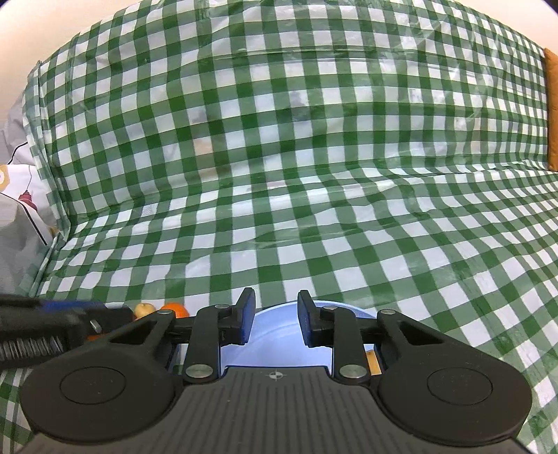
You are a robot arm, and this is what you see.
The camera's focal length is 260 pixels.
How far away does the checked cloth @ (279, 174) sit from the point where this was shot? About 48 cm from the camera.
The spot at pixel (234, 141) or the spot at pixel (166, 296), which one's closer? Going with the spot at pixel (166, 296).
How do the spot at pixel (485, 346) and the spot at pixel (69, 290) compare, which is closer to the camera? The spot at pixel (485, 346).
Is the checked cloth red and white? No, it's green and white.
Range to the blue bowl @ (279, 335)? About 24 cm.
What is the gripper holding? The gripper isn't visibly holding anything.
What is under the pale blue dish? A checked cloth.
